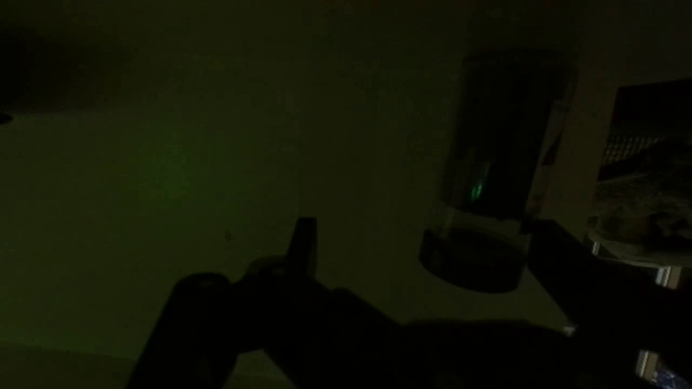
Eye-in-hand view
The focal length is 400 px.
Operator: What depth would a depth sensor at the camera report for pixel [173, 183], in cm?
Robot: 28.2
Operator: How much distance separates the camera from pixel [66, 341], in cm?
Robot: 31.6
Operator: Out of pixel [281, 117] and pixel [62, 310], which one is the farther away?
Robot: pixel [62, 310]
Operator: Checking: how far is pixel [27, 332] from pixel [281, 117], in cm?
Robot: 27.2
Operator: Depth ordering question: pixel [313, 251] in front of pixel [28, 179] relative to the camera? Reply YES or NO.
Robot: YES
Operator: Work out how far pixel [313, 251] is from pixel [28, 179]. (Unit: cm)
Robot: 27.0
